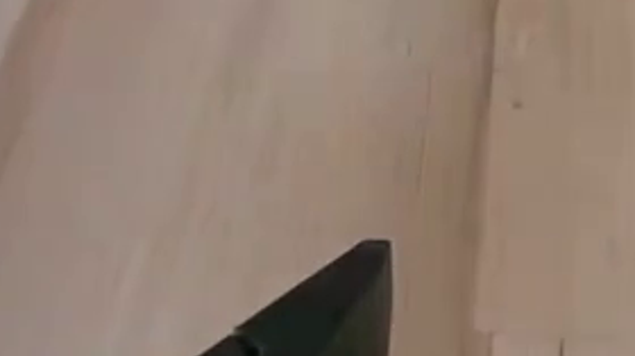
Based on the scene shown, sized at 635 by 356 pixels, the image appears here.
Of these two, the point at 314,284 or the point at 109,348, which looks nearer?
the point at 314,284

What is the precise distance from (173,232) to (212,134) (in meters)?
0.028

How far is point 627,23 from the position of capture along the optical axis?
20.2 centimetres

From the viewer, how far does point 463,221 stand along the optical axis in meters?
0.183

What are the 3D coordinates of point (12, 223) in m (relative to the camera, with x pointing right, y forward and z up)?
(-0.074, 0.202, -0.011)

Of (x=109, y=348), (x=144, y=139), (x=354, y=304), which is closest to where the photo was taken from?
(x=354, y=304)

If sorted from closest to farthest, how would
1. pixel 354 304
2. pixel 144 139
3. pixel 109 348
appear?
pixel 354 304
pixel 109 348
pixel 144 139

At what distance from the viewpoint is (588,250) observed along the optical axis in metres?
0.175

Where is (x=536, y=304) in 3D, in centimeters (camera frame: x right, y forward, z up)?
(5.2, 17.1, -3.1)

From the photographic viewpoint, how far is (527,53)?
0.203 m

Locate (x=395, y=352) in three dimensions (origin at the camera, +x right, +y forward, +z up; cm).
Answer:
(1.9, 17.2, -4.0)

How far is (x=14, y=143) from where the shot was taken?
0.213 meters

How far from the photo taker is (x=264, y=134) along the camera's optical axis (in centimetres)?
20.3

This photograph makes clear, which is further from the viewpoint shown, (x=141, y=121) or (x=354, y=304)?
(x=141, y=121)

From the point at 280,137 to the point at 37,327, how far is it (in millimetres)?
72

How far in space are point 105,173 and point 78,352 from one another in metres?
0.046

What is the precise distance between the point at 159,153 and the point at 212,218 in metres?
0.025

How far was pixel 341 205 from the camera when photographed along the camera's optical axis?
19.1 cm

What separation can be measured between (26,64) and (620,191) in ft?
0.551

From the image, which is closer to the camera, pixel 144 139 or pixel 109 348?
pixel 109 348

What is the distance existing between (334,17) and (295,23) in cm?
1.1

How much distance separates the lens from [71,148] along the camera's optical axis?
210 millimetres

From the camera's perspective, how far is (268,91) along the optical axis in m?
0.209
